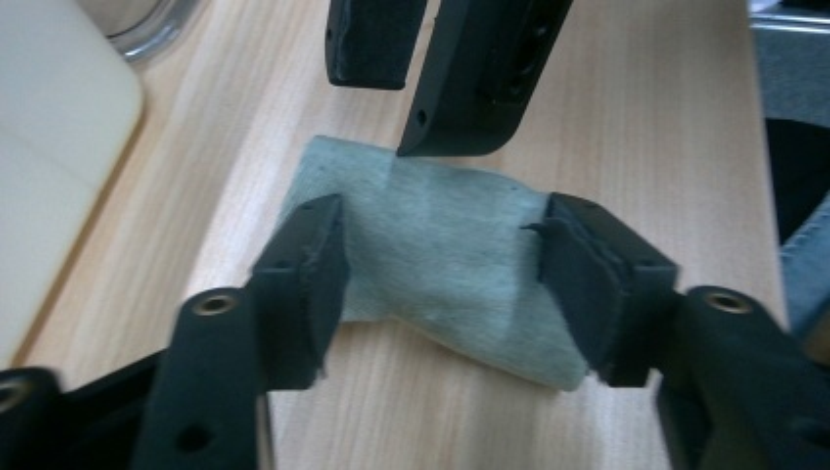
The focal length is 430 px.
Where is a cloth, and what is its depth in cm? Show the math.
Location: (441, 251)
Edges: (421, 330), (472, 171)
Apparent span = √((472 - 421)² + (330 - 171)²) = 167 px
Actual span ≈ 4.4 cm
Distance = focal length × actual span / apparent span = 430 × 4.4 / 167 = 11.3 cm
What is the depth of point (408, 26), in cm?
11.2
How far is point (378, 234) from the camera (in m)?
0.098
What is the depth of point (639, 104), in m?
0.146
